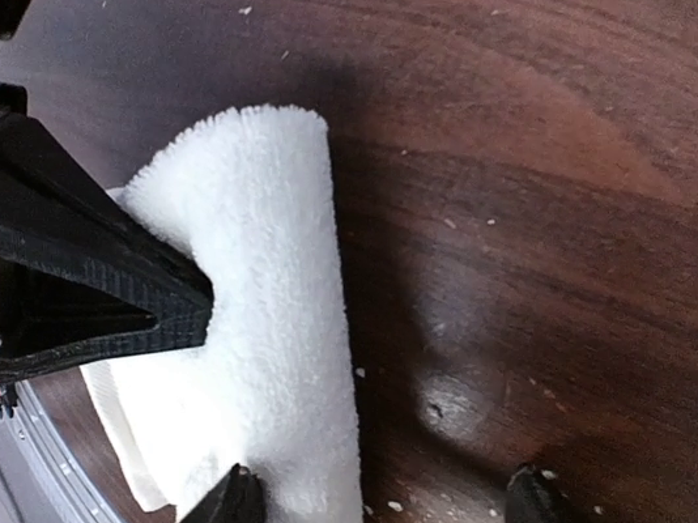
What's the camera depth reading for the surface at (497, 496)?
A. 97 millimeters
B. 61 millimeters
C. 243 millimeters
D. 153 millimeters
A

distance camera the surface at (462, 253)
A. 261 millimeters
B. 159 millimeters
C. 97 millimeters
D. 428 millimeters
C

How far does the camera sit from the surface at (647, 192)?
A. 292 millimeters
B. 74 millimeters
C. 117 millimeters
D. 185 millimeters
B

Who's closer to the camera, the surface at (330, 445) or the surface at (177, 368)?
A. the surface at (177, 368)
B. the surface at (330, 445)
B

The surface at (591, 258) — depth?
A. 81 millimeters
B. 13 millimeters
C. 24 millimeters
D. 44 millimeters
A

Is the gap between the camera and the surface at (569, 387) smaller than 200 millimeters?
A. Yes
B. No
A

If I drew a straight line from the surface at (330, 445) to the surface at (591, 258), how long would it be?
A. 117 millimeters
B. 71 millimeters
B

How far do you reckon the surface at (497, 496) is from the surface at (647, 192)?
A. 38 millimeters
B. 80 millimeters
B

